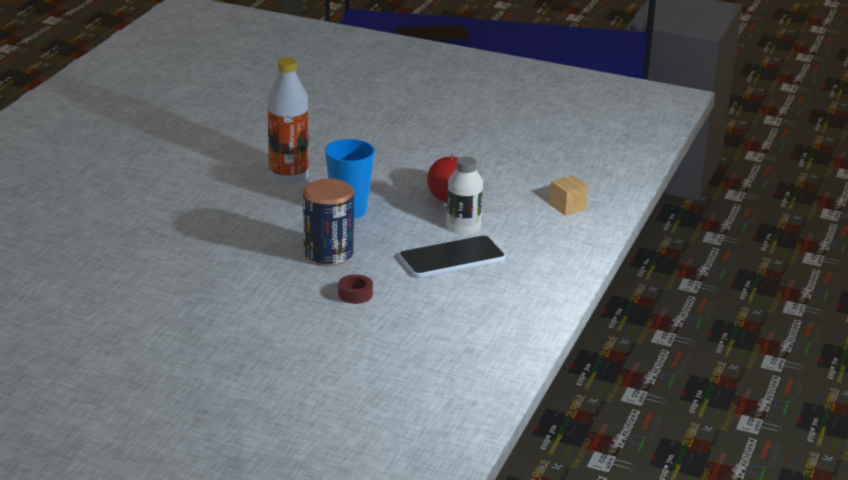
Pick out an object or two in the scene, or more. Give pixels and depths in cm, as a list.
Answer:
- can [328, 222]: 239.6 cm
- phone [451, 256]: 245.5 cm

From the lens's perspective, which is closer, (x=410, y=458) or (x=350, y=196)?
(x=410, y=458)

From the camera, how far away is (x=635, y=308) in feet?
11.76

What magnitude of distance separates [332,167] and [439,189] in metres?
0.18

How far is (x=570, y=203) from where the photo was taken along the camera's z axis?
101.76 inches

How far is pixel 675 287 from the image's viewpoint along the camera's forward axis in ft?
12.02

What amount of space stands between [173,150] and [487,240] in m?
0.59

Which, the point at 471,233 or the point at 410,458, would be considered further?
the point at 471,233

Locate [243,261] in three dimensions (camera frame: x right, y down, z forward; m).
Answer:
(-0.266, 0.032, 2.441)

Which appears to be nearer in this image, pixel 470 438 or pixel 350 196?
pixel 470 438

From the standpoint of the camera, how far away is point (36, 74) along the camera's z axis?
178.90 inches

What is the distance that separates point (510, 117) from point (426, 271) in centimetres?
56.4

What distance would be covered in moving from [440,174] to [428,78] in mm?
489

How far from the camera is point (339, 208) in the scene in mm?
2390

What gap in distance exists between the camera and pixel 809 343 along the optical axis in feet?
11.43

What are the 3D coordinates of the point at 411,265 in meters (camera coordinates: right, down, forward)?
(-0.018, 0.037, 2.429)

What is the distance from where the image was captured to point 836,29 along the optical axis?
4996 millimetres

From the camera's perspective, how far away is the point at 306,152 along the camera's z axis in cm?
265.0
